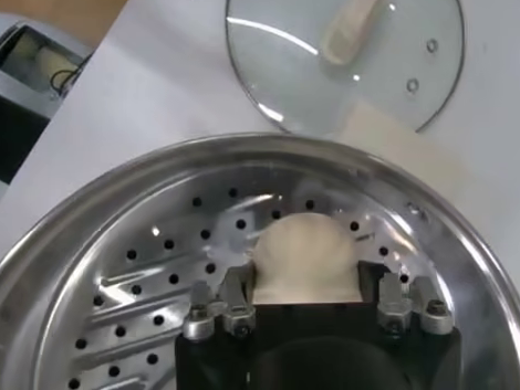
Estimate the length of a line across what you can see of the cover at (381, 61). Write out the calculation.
Physical size ≈ 27.7 cm
Endpoints: (231, 61), (463, 61)
Size in the image = 463 − 231 = 232 px
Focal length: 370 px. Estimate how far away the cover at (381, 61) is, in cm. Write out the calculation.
Depth = focal length × physical size ÷ size in the image = 370 × 27.7 ÷ 232 = 44.2 cm
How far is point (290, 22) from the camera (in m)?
0.42
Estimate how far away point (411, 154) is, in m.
0.42
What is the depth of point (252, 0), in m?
0.42
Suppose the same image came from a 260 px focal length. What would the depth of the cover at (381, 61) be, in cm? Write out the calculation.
Depth = focal length × physical size ÷ size in the image = 260 × 27.7 ÷ 232 = 31.0 cm
